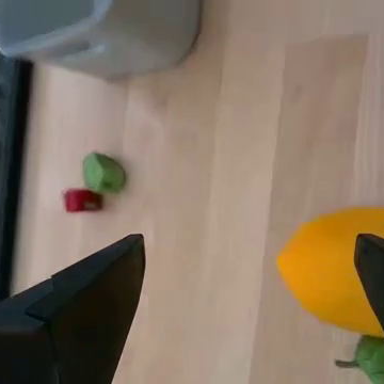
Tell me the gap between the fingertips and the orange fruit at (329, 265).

2.0 inches.

